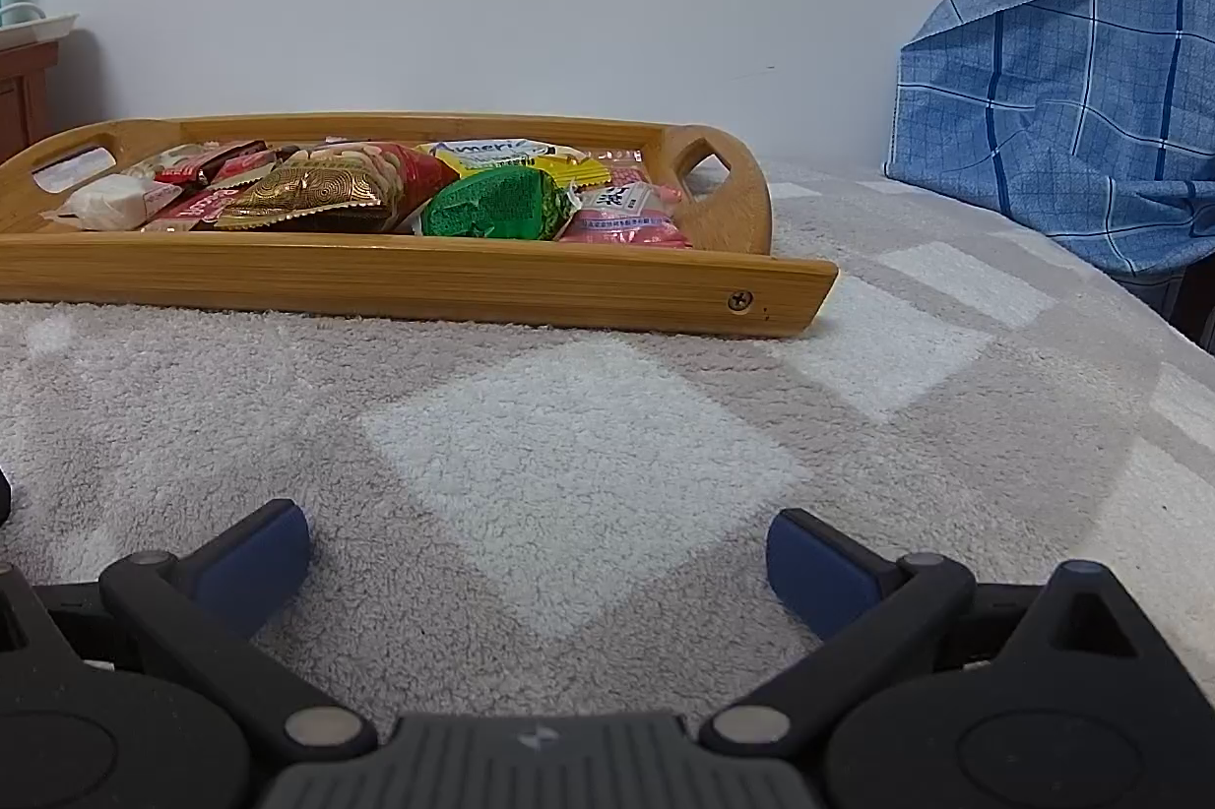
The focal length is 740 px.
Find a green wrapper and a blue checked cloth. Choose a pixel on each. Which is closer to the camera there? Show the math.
Green wrapper: pixel (513, 202), depth ≈ 24.8 cm
Blue checked cloth: pixel (1126, 82), depth ≈ 50.2 cm
Compare the depths: 24.8 < 50.2
Closer to the camera: green wrapper
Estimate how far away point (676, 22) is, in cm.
60.9
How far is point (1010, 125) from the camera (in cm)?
53.5
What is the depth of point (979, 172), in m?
0.53
